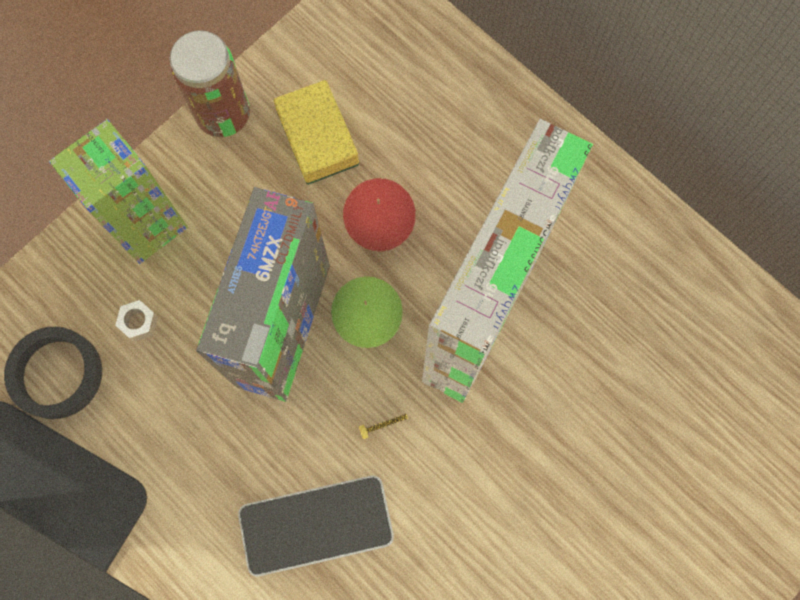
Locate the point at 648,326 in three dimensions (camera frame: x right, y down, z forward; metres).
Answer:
(0.285, 0.030, 1.051)

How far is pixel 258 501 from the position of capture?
99.7cm

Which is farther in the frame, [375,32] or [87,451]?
[375,32]

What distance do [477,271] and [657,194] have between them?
41.6cm

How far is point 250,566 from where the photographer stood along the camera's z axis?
3.210 ft

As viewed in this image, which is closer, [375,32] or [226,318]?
[226,318]

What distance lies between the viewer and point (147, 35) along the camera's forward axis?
1946 millimetres

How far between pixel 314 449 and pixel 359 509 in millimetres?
83

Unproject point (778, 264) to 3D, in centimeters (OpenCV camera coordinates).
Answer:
(50.8, -4.8, 123.0)

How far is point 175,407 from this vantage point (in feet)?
3.378

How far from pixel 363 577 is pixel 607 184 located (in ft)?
1.752

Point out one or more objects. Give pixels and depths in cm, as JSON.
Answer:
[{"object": "nut", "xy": [128, 313], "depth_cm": 104.3}]

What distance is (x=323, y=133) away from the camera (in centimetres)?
107.5

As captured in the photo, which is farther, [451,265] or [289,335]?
[451,265]

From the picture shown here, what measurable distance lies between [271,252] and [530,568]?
44.2 centimetres

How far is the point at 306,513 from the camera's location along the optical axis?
99.2cm

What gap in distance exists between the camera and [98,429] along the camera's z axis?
3.358ft

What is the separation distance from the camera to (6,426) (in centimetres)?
101.5
